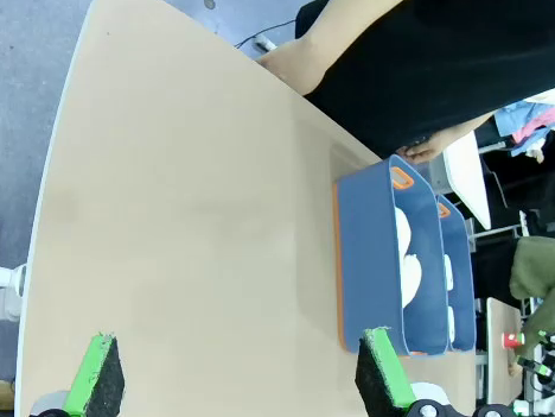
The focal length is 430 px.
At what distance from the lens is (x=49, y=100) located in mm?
1128

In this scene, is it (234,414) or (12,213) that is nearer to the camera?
(234,414)

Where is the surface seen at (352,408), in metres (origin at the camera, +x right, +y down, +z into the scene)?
(0.107, 0.270, 0.539)

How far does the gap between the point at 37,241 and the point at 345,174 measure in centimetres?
47.3

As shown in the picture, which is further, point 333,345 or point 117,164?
point 333,345

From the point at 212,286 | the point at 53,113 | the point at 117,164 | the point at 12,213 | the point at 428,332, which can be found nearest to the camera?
the point at 117,164

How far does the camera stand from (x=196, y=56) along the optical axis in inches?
17.72

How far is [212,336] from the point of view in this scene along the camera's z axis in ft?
1.251

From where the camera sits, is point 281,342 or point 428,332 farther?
point 428,332

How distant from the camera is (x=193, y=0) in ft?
5.706

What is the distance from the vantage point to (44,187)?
28.6 cm

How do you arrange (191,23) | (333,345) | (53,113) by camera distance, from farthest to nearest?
(53,113) > (333,345) > (191,23)

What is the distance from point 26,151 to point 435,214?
1035mm

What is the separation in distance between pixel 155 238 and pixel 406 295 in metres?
0.383

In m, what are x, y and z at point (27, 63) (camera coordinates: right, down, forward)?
(-0.738, -0.446, 1.089)

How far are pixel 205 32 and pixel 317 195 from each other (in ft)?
0.831

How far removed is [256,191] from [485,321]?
167.8 cm

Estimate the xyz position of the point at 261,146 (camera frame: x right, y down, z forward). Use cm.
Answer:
(-1.8, -7.3, 50.3)

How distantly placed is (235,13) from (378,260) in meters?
1.768

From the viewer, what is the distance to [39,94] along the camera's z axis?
3.626 feet

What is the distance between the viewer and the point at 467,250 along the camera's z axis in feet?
2.622

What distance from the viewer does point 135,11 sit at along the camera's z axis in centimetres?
39.4

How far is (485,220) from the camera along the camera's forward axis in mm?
1506
